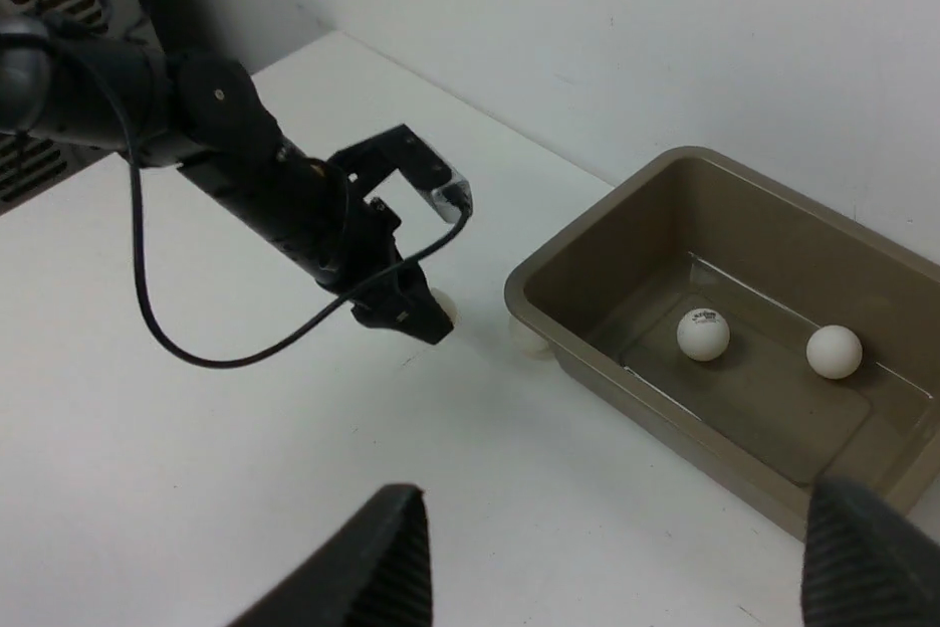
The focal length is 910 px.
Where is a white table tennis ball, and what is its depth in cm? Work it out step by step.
Position in the image: (703, 334)
Endpoints: (676, 335), (729, 335)
Apparent span = 729 − 676 = 53 px
Real span ≈ 4.1 cm
Distance from the camera = focal length × real span ÷ apparent span = 910 × 4.1 ÷ 53 = 70.4 cm
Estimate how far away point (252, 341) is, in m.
0.735
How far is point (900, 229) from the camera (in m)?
0.664
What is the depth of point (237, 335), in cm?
74.0
